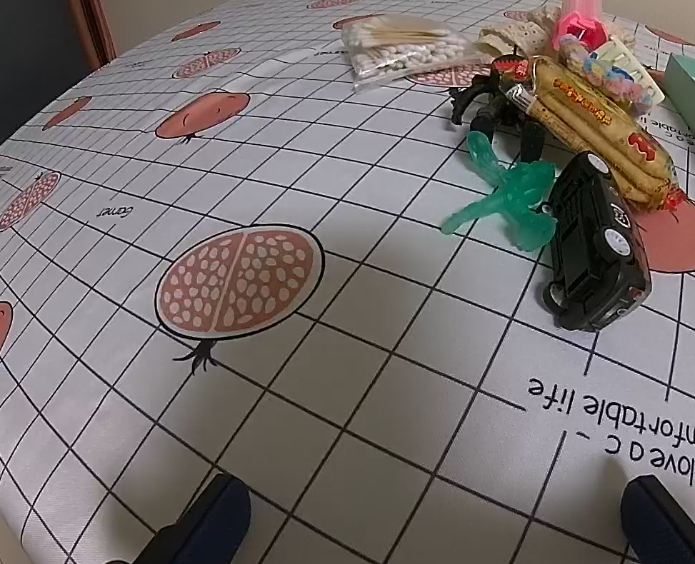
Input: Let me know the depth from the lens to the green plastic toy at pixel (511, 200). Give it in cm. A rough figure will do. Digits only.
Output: 17
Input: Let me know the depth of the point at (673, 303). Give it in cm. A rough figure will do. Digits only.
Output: 13
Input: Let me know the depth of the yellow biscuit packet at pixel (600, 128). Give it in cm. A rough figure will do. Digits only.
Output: 15
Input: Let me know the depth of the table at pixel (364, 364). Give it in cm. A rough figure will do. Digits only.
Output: 13
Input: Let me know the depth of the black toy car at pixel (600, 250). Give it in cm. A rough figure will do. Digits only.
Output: 11
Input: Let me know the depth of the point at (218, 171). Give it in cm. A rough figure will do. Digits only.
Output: 23
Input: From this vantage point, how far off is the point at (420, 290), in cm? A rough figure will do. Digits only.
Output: 15
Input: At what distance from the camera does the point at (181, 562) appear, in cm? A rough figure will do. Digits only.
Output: 7
